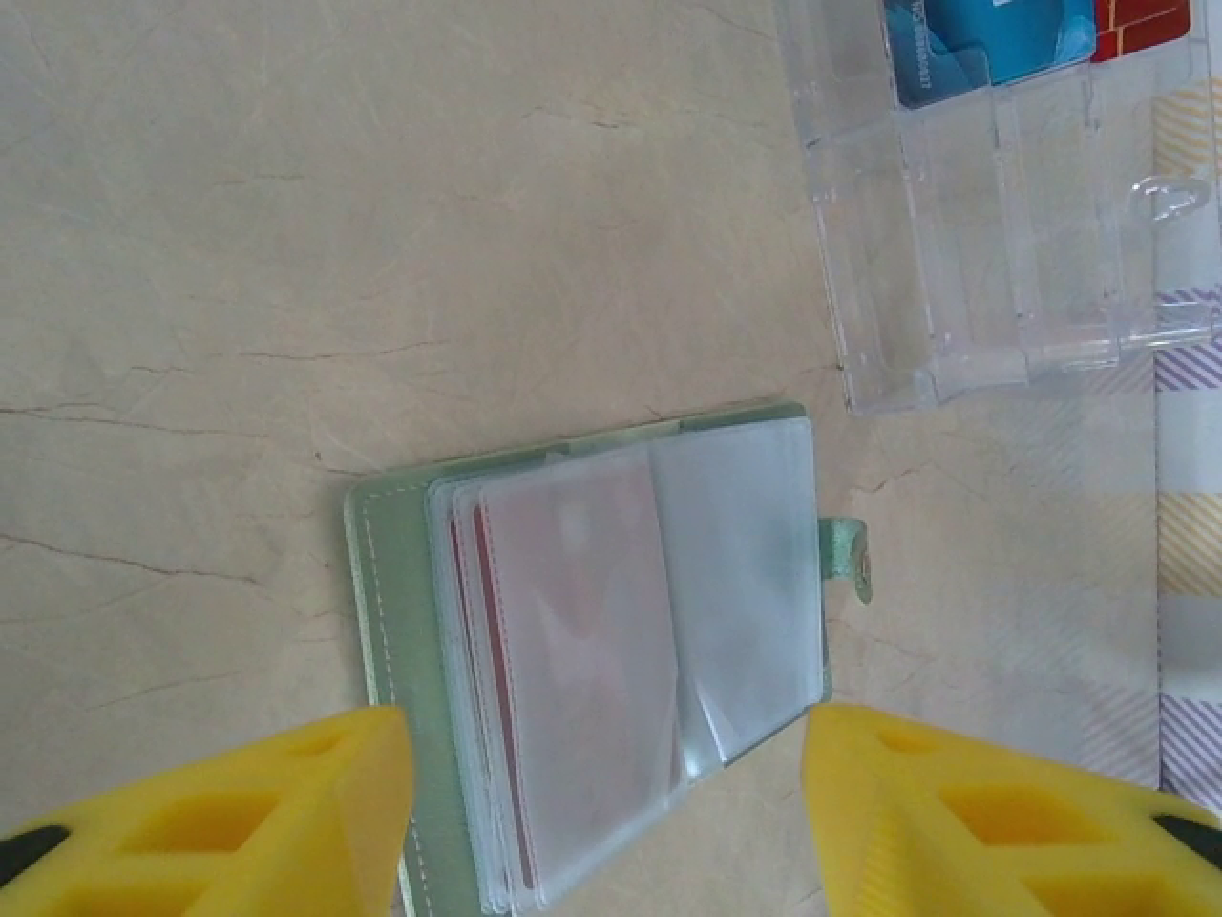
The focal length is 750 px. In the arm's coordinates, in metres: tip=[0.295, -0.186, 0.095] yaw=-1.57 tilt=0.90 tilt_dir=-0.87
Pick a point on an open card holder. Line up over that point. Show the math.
Open card holder: at (611, 650)
Spot straight below the gripper: (335, 660)
Error right in the picture ≈ 0.073 m
Error up in the picture ≈ -0.007 m
Picture right, in the arm's axes = (cos(yaw), sin(yaw)) = (cos(-1.57), sin(-1.57)) = (0.001, -1.000)
Picture up, in the arm's axes = (-sin(yaw), cos(yaw)) = (1.000, 0.001)
Move = error right * picture right + error up * picture up = 0.073 * (0.001, -1.000) + (-0.007) * (1.000, 0.001) = (-0.007, -0.073) m
New position = tip + move = (0.295, -0.186) + (-0.007, -0.073) = (0.288, -0.259) m
Distance to move = sqrt((-0.007)^2 + (-0.073)^2) = 0.073 m
Lined up before moving (within 0.02 m)? 0.073 >= 0.02, so no
